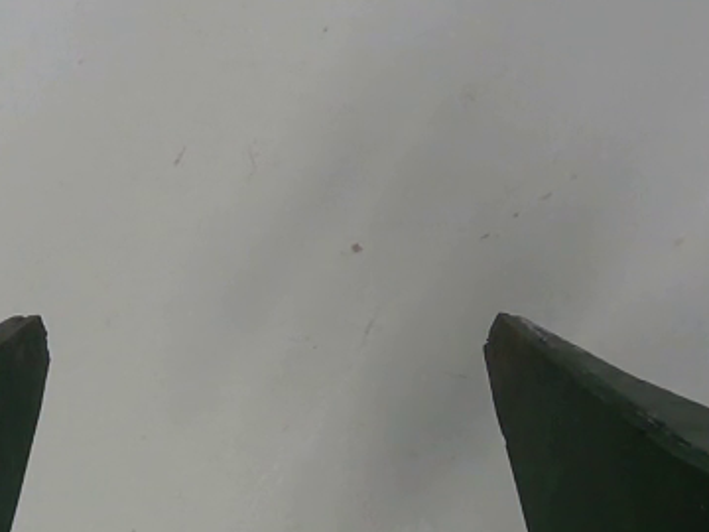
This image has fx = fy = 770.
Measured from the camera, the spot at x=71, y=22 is 422 mm away.
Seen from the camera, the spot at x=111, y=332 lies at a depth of 377 mm.
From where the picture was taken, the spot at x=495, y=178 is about 353 mm away.
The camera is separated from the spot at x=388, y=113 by 370 mm.
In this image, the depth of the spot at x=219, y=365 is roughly 362 mm.
